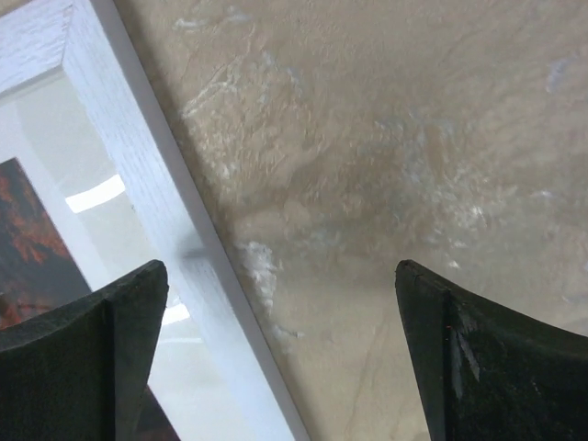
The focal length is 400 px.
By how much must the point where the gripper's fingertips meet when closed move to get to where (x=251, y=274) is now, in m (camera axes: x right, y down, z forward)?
(-0.014, 0.006, 0.024)

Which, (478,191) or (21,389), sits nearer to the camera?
(21,389)

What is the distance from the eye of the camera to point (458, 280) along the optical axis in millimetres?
163

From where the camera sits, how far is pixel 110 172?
16.2 cm

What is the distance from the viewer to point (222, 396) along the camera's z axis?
199 mm

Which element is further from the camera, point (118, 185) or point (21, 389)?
point (118, 185)

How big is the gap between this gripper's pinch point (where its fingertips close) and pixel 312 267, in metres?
0.024

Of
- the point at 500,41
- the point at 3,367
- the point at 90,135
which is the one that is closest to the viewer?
the point at 3,367

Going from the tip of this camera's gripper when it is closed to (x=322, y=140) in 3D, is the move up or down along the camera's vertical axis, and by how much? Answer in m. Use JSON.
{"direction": "up", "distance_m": 0.048}

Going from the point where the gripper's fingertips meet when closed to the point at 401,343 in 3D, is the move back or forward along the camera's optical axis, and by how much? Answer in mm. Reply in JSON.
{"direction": "forward", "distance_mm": 28}

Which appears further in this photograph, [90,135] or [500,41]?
[90,135]

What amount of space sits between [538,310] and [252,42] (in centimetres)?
15.4

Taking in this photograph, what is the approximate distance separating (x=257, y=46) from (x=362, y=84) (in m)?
0.039

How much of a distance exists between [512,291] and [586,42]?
0.092 meters

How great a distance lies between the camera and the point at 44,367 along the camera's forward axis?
0.237ft

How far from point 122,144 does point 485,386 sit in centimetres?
14.2

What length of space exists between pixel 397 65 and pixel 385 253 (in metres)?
0.071

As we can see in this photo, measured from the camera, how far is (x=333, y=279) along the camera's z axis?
17.0 centimetres

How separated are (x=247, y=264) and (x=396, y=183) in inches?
2.76

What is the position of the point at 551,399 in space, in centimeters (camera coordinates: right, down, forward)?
(4.1, 2.9, 6.4)

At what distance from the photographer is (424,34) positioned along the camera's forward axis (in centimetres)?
13.4

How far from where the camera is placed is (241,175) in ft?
0.520

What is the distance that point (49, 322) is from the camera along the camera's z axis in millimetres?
86

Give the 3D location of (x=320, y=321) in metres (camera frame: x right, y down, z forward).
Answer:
(0.012, 0.045, 0.178)

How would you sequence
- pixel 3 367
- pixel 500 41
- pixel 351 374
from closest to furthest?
pixel 3 367 → pixel 500 41 → pixel 351 374

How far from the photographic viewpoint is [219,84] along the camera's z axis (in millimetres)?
147

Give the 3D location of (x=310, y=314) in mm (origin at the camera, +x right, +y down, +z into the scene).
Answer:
(7, 42, 177)
